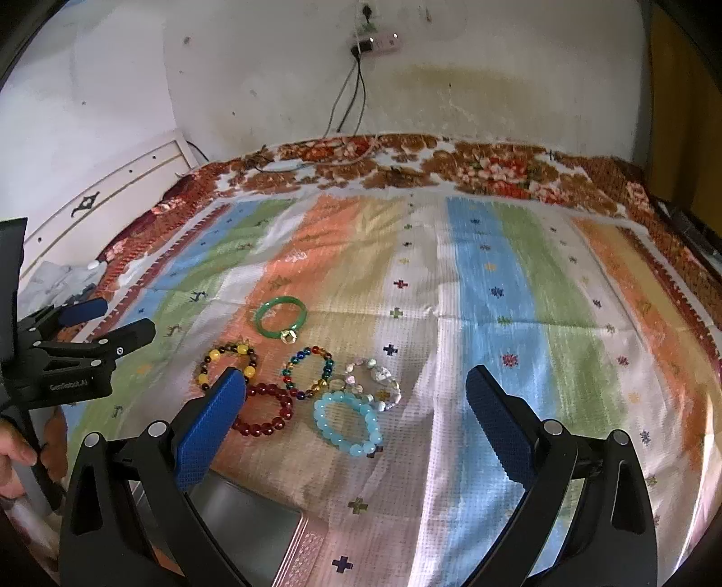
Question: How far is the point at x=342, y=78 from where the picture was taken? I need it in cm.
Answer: about 78.2 centimeters

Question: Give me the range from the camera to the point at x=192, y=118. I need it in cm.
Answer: about 94.6 centimeters

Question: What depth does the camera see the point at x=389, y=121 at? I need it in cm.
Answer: about 87.2 centimeters

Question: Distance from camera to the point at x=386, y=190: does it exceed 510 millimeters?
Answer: yes

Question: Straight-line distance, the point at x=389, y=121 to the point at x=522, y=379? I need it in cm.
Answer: about 95.6 centimeters

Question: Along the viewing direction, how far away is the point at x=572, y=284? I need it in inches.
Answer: about 14.4 inches

